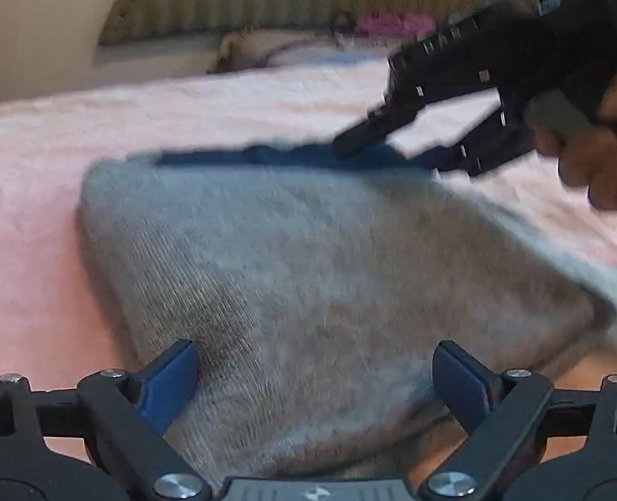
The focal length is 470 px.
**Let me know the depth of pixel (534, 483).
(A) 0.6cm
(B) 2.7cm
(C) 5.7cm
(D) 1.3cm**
(C)

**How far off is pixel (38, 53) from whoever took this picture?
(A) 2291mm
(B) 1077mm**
(B)

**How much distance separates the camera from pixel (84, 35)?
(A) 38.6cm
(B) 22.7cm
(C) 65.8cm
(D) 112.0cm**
(D)

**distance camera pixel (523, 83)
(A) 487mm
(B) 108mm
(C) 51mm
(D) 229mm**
(D)

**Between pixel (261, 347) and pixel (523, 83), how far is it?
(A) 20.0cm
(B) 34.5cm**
(A)

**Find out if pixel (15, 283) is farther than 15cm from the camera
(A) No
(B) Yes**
(B)

